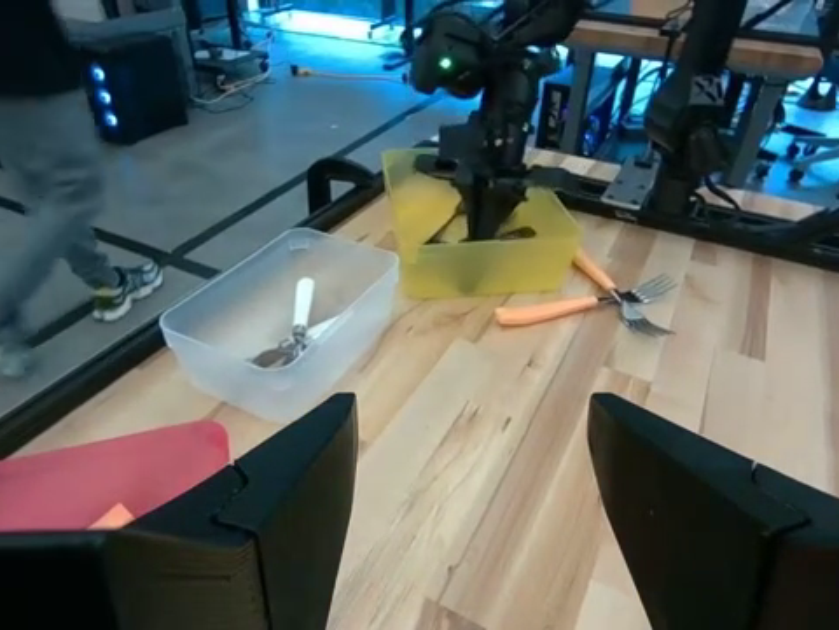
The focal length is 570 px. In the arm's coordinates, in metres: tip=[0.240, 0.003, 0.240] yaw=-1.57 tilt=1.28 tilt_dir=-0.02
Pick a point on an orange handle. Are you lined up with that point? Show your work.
Orange handle: at (514, 315)
Spot straight below the gripper: below the image
Gap right in the image ~ 0.089 m
Gap up in the image ~ 0.364 m
Image right, in the arm's axes = (cos(yaw), sin(yaw)) = (cos(-1.57), sin(-1.57)) = (0.001, -1.000)
Image up, in the arm's axes = (-sin(yaw), cos(yaw)) = (1.000, 0.001)
Move = gap right * image right + gap up * image up = 0.089 * (0.001, -1.000) + 0.364 * (1.000, 0.001) = (0.364, -0.089) m
New position = tip + move = (0.240, 0.003) + (0.364, -0.089) = (0.604, -0.086) m
Length of the move = sqrt(0.364**2 + (-0.089)**2) = 0.375 m
Lined up (within 0.02 m)? 0.375 >= 0.02, so no
